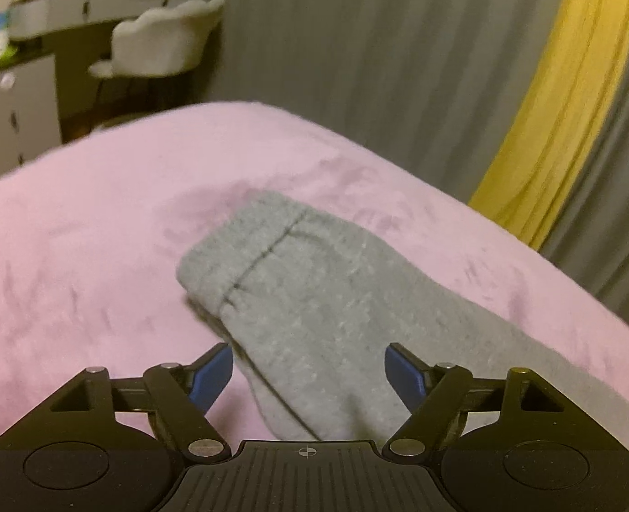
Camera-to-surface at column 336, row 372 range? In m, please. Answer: approx. 0.235 meters
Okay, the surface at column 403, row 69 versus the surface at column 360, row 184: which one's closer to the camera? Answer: the surface at column 360, row 184
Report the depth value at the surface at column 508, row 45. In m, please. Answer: approx. 0.812 meters
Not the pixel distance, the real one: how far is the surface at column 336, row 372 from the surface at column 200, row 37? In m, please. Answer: approx. 1.389 meters
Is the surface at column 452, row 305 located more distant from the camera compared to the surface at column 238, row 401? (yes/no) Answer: yes
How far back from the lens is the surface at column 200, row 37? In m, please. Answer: approx. 1.122 meters
